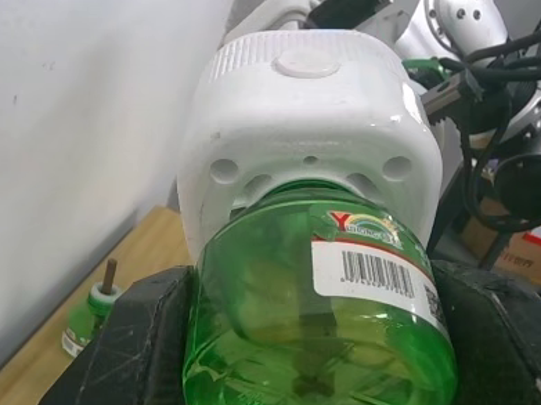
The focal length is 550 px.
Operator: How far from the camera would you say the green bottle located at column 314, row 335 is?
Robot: 7.0 cm
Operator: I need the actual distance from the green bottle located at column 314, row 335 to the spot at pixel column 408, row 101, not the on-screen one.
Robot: 5.6 cm
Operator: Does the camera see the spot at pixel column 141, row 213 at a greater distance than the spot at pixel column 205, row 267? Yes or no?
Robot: yes
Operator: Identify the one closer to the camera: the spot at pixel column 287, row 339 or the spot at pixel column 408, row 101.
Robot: the spot at pixel column 287, row 339
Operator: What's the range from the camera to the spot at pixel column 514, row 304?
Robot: 7.2 cm
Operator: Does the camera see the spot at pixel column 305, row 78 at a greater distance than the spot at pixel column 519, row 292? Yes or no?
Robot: yes
